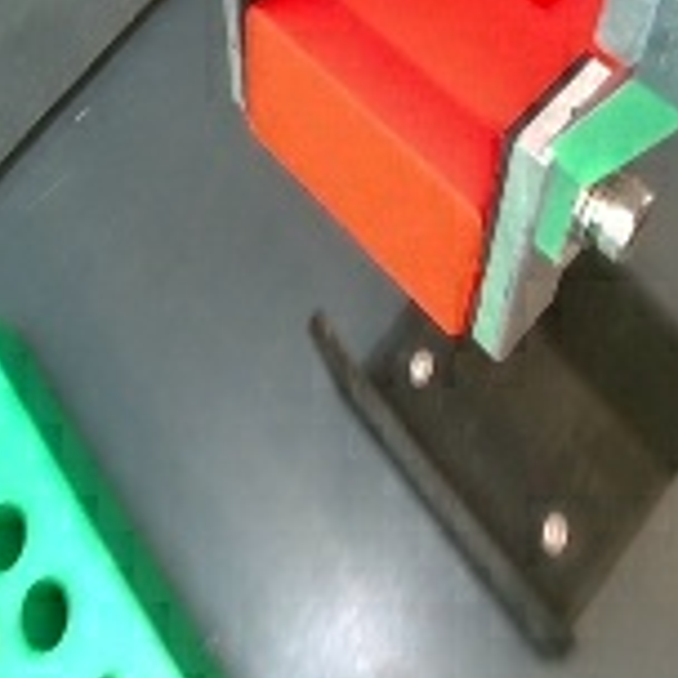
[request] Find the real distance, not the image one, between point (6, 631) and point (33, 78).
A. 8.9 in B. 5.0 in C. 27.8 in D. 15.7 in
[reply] A
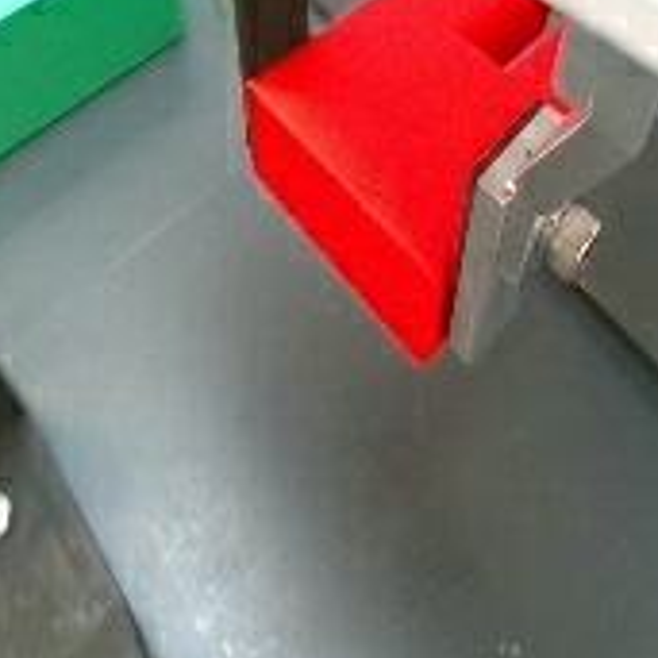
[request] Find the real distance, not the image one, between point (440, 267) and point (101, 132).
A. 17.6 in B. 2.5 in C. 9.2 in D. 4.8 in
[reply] C
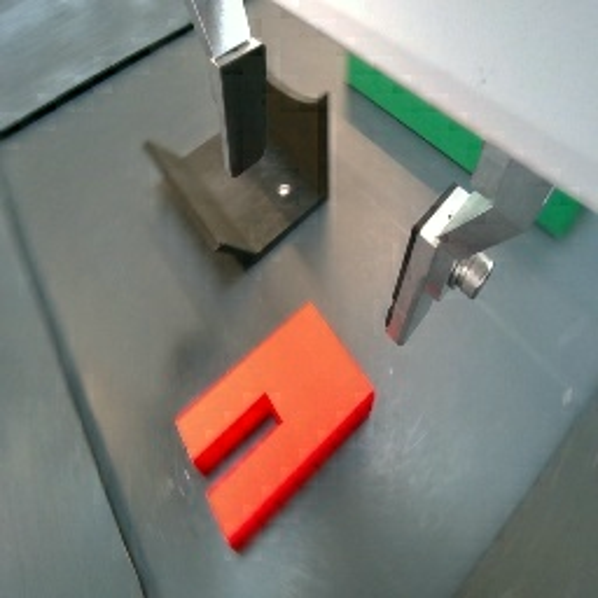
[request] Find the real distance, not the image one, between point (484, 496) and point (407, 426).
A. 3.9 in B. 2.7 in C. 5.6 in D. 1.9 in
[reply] D
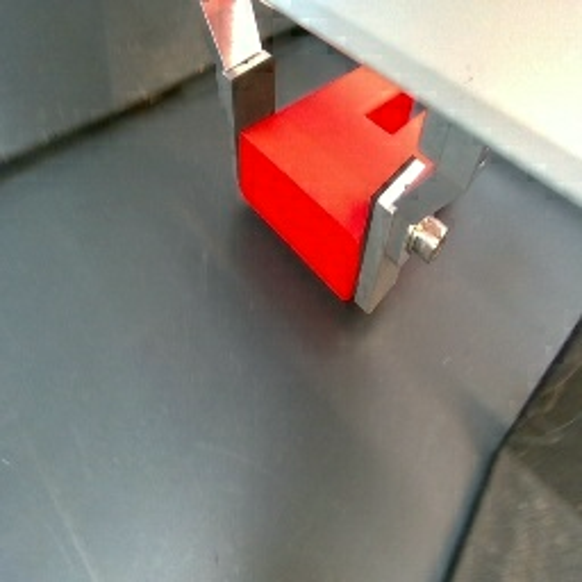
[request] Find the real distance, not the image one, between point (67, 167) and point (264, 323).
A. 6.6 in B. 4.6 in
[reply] B
